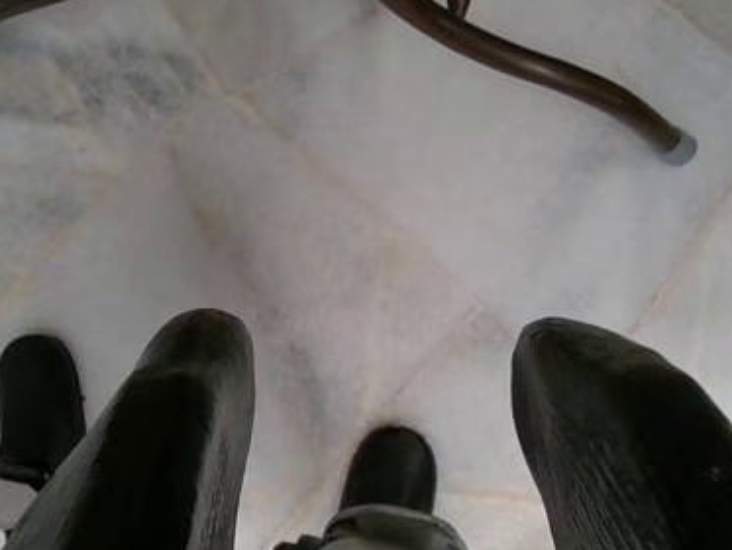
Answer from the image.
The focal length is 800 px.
what is distance of point (4, 452) to the camera
A. 618 millimetres
B. 1194 millimetres
C. 320 millimetres
D. 165 millimetres
A.
Which one's further back, point (22, 488) or point (668, 30)?
A. point (668, 30)
B. point (22, 488)
A.
Estimate the distance from the camera to point (536, 164).
A. 1104 millimetres
B. 681 millimetres
B.
